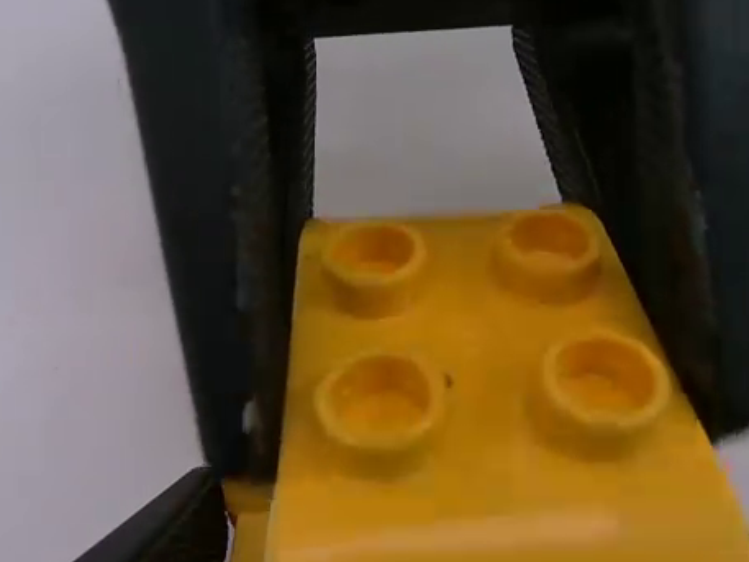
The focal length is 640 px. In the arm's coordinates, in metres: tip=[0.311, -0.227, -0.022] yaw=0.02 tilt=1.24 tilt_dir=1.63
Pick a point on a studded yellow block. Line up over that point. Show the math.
Studded yellow block: at (492, 410)
Where the gripper would land: (425, 500)
Offset right in the image: about 0.010 m
Offset up in the image: about -0.015 m (as if seen from straight overhead; perspective puts the point's pixel above the landing spot)
Image right, in the arm's axes = (cos(yaw), sin(yaw)) = (cos(0.02), sin(0.02)) = (1.000, 0.020)
Image up, in the arm's axes = (-sin(yaw), cos(yaw)) = (-0.020, 1.000)
Move = offset right * image right + offset up * image up = 0.010 * (1.000, 0.020) + (-0.015) * (-0.020, 1.000) = (0.010, -0.015) m
New position = tip + move = (0.311, -0.227) + (0.010, -0.015) = (0.321, -0.242) m
Distance to move = sqrt(0.010^2 + (-0.015)^2) = 0.018 m
Lined up to begin with (within 0.02 m)? 0.018 < 0.02, so yes
